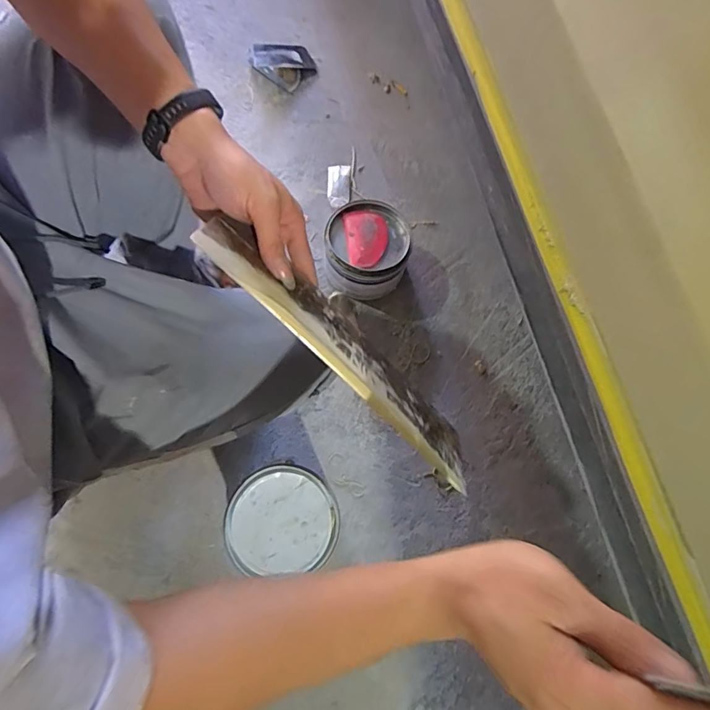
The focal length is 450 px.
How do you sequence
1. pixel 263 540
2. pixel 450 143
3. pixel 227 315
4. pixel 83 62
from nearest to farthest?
pixel 83 62, pixel 227 315, pixel 263 540, pixel 450 143

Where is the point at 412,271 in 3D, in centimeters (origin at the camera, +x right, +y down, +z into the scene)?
(11.2, -16.2, 86.4)

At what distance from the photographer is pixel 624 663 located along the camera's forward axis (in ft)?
0.67

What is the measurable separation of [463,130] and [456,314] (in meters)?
0.40

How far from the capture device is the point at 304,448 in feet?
2.50

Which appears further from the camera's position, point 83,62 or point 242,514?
point 242,514

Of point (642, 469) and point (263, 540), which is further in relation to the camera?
point (263, 540)

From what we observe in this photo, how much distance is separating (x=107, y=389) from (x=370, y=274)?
0.45m

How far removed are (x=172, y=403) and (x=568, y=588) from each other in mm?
382

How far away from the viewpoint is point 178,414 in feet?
1.53

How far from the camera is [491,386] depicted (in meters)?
0.82

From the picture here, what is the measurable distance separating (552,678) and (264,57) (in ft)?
3.59

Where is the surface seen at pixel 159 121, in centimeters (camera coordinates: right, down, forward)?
(-14.9, -17.8, 34.1)

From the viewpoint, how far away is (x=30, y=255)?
43.0 cm

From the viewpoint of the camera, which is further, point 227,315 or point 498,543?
point 227,315

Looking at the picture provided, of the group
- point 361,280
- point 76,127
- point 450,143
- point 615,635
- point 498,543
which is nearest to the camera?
point 615,635

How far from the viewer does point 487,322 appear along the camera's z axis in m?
0.85

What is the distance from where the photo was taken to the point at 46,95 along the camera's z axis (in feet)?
1.26

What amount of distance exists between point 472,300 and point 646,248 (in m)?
0.63

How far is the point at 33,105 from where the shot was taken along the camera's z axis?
1.266 ft

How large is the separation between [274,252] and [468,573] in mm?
273

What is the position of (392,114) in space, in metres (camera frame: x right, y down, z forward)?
(0.081, -0.523, 0.969)

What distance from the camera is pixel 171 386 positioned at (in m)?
0.46
